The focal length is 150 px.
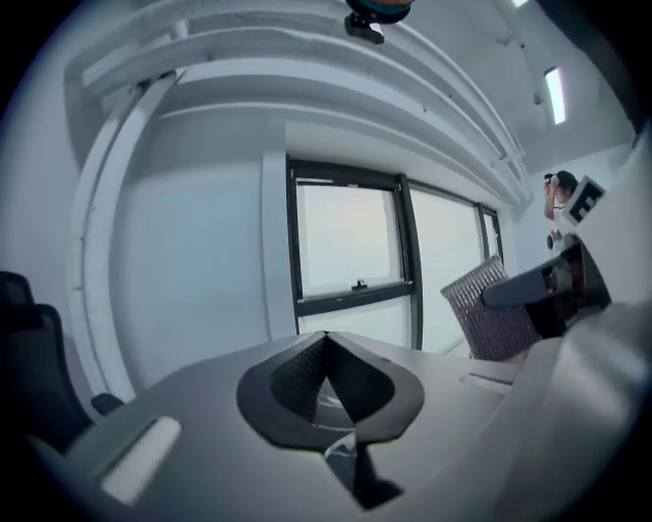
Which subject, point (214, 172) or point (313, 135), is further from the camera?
point (313, 135)

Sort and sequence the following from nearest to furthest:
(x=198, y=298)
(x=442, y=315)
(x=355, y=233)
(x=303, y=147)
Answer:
(x=198, y=298)
(x=303, y=147)
(x=355, y=233)
(x=442, y=315)

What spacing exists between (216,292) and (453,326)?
2.017m

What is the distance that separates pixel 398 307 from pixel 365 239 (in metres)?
0.582

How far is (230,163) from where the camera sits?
49.7 centimetres

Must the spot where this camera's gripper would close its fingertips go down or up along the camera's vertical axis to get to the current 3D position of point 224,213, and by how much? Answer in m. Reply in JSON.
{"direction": "up", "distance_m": 0.214}

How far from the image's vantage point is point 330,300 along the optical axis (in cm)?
87.5

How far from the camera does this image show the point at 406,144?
0.796m

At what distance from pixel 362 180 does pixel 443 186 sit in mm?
1011

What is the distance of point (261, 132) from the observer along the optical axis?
53.4 centimetres

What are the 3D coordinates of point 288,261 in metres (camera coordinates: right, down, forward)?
(-0.131, 0.013, 0.536)

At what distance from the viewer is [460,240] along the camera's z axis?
1415 millimetres

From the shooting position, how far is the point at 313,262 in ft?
3.037

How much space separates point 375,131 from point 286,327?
1.098 meters

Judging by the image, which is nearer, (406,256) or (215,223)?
(215,223)

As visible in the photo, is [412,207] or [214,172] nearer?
[214,172]

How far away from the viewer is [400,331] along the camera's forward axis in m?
1.070

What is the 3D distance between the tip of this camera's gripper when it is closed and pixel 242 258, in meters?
0.489

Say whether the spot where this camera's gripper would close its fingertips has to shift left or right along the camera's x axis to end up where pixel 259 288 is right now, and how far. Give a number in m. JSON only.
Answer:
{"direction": "left", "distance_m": 0.239}

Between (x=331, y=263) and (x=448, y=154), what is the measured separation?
141.8cm

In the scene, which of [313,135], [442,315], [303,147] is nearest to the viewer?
[313,135]

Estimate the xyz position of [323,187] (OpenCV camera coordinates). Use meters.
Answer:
(-0.015, -0.471, 0.965)

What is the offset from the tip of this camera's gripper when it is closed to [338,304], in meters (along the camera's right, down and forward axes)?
(0.070, 0.224, 0.780)

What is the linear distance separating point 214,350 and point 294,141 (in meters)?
1.022

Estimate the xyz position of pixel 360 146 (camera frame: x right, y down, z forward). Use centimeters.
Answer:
(20.2, -65.6, 77.4)

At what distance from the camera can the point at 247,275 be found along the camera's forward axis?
0.495m

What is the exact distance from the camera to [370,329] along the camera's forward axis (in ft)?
3.251
